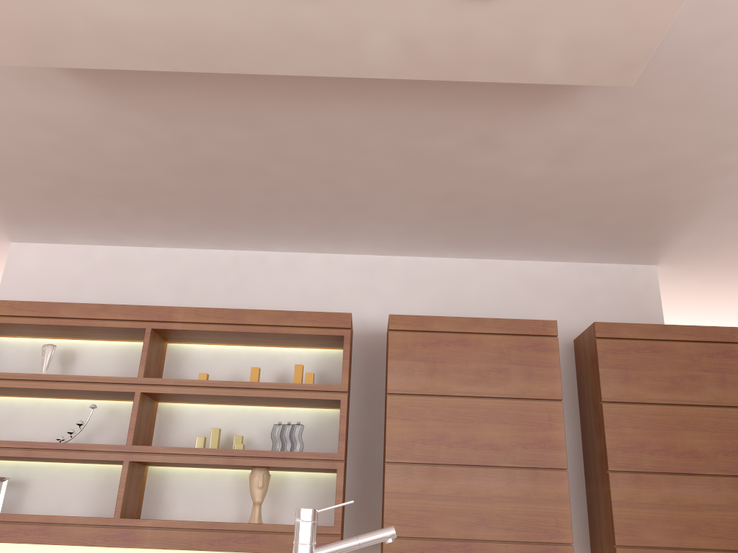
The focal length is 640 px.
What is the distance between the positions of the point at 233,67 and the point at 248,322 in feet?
5.22

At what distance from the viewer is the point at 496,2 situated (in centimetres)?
184

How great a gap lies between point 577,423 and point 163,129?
2.66 meters

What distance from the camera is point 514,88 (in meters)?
2.41

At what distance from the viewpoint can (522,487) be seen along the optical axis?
3.11 metres

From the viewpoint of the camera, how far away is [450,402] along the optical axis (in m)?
3.26

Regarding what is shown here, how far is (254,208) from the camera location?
3.42 metres

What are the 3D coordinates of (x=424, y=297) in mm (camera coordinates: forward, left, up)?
(3857, -333, -124)

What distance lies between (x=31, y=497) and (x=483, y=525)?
92.3 inches

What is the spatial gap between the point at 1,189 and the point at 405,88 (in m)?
2.25

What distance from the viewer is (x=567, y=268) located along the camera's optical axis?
12.9 feet

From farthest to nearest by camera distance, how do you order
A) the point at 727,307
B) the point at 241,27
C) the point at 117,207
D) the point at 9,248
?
the point at 727,307
the point at 9,248
the point at 117,207
the point at 241,27

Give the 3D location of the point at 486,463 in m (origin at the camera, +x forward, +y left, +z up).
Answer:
(3.15, -0.58, -0.92)

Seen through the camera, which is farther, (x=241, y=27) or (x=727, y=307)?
(x=727, y=307)

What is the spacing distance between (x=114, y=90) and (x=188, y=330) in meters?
1.35

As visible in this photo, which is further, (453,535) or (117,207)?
(117,207)

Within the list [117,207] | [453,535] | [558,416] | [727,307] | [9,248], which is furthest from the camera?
[727,307]

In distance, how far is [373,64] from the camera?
2.11 metres

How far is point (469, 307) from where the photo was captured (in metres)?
3.84

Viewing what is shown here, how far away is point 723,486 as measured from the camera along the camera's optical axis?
3118mm

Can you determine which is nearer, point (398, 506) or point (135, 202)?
point (398, 506)

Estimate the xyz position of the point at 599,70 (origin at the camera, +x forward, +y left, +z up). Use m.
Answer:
(2.09, -0.75, 0.67)

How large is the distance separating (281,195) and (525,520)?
1993 millimetres
